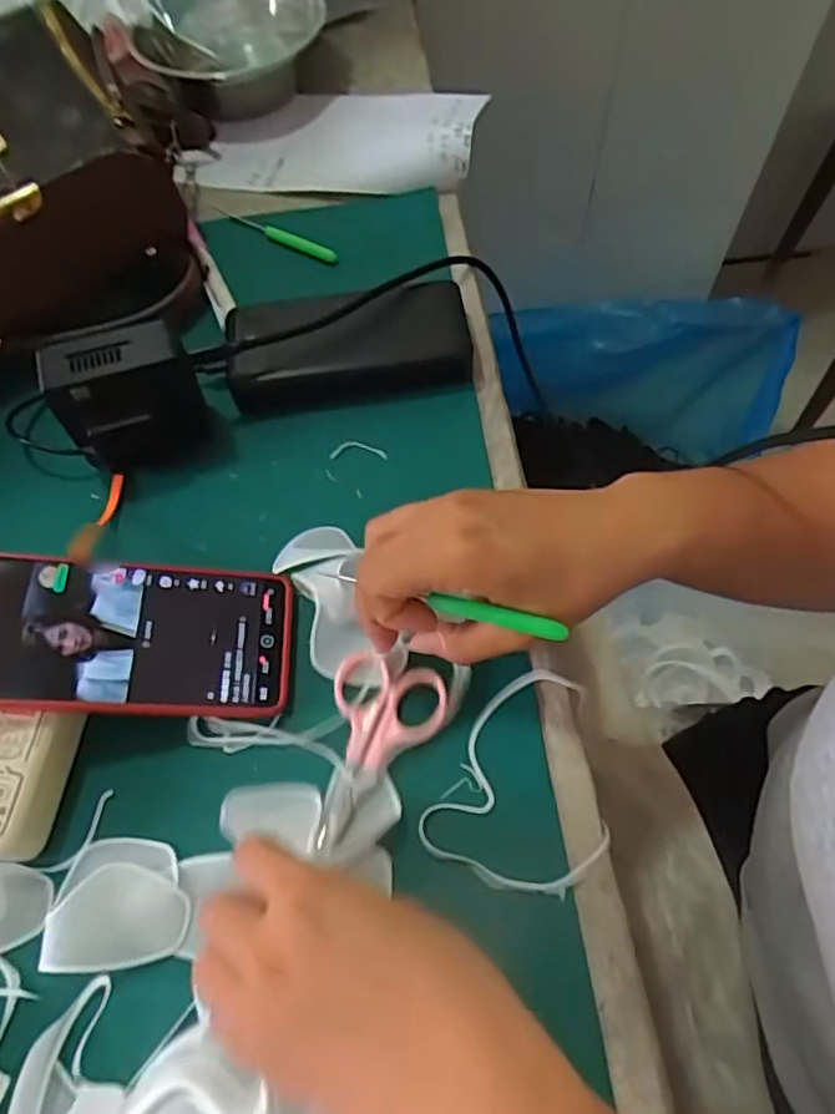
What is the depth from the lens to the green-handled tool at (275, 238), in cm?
51.6
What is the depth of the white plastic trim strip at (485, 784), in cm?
33.6
